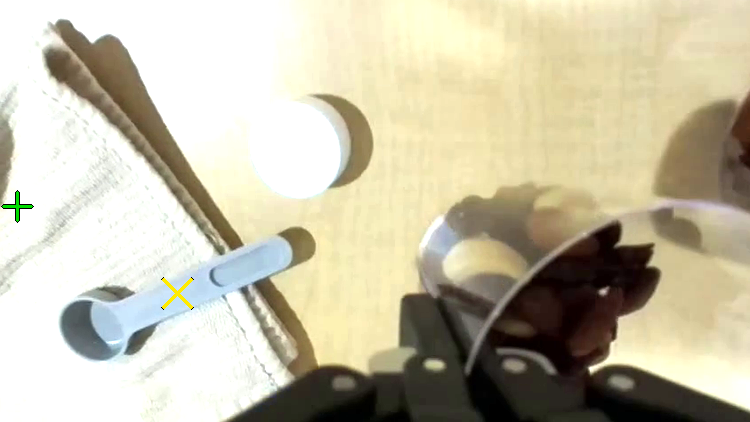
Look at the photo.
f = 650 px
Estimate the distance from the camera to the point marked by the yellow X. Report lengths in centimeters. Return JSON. {"result_cm": 34.3}
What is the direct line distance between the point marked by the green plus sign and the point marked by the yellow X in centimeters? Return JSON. {"result_cm": 10.4}
